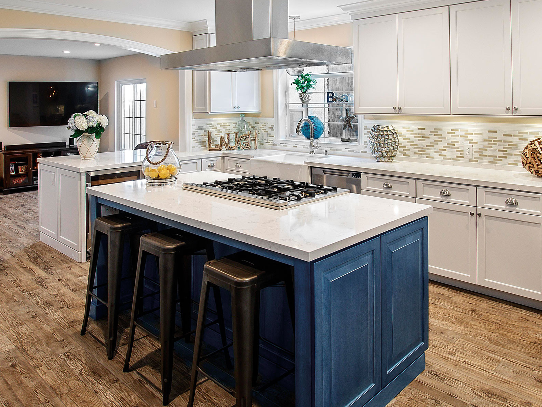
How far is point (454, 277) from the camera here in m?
3.85

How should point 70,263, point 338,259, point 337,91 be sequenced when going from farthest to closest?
point 337,91 → point 70,263 → point 338,259

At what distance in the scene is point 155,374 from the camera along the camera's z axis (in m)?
2.60

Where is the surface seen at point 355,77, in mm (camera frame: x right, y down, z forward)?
(825, -1230, 4764)

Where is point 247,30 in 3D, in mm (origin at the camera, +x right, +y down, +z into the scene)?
(-142, -1035, 2907)

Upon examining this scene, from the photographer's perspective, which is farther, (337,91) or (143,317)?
(337,91)

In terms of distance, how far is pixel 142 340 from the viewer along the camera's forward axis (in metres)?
3.02

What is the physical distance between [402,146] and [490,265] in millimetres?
1679

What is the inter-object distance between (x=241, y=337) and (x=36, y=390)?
124cm

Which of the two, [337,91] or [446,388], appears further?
[337,91]

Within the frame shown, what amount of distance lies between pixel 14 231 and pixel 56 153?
3689mm

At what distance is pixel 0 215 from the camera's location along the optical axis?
22.0 feet

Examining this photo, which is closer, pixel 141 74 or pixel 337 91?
pixel 337 91

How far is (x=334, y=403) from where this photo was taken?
201 centimetres

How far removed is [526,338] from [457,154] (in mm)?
1925

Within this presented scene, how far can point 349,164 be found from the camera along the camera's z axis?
14.8 ft

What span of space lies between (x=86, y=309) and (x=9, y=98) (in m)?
7.21

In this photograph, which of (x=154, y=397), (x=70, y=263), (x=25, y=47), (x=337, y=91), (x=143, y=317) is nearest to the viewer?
(x=154, y=397)

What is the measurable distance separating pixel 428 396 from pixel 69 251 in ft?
11.8

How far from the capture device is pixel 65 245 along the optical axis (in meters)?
4.76

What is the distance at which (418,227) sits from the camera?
99.3 inches

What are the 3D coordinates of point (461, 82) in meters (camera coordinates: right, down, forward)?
(1.58, -1.00, 4.07)

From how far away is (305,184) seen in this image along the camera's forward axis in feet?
10.4
